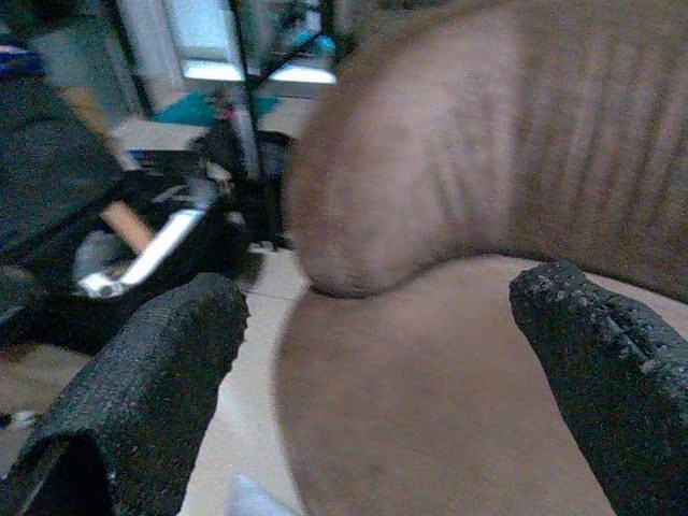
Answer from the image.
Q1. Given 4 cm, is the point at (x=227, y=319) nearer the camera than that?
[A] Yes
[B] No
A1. B

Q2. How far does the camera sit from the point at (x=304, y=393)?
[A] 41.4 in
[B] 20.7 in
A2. B

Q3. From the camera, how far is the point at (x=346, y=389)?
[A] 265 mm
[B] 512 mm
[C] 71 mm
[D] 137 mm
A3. B

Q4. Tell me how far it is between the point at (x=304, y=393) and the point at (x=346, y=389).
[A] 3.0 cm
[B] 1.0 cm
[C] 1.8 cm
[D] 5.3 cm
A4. D

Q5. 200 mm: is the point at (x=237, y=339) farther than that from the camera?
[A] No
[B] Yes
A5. A

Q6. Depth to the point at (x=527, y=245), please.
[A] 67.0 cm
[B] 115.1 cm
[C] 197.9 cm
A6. A

